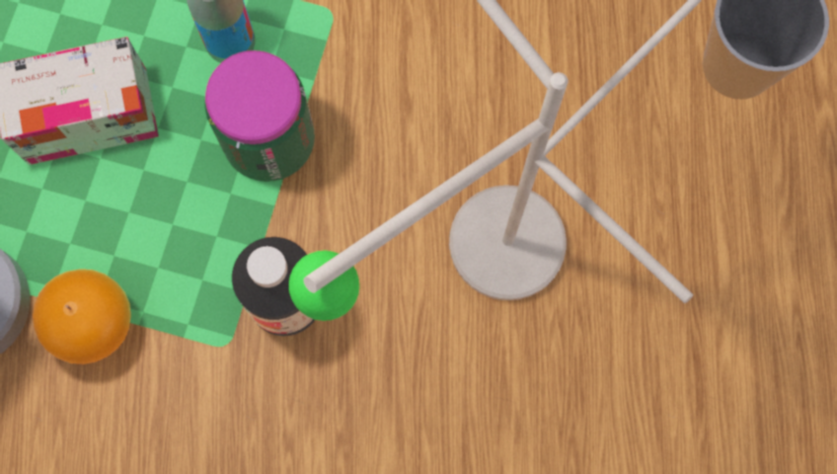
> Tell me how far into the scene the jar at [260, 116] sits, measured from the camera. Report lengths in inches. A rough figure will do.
39 inches, roughly.
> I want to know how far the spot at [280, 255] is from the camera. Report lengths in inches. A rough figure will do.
37 inches, roughly.
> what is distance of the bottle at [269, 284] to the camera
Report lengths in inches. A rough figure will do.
Depth: 37 inches.
